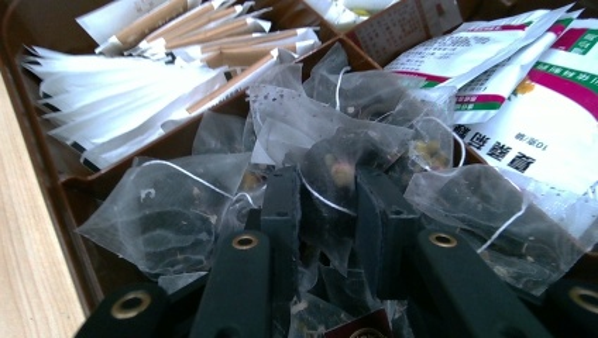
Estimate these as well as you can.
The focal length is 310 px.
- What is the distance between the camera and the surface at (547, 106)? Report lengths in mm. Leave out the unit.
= 124
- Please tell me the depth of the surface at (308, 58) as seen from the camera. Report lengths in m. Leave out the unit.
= 0.131
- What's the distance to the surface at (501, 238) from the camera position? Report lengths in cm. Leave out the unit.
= 9.1
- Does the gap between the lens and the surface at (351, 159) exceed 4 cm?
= Yep.
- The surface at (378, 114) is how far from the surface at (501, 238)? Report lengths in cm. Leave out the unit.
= 5.6
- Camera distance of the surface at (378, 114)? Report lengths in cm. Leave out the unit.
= 11.4
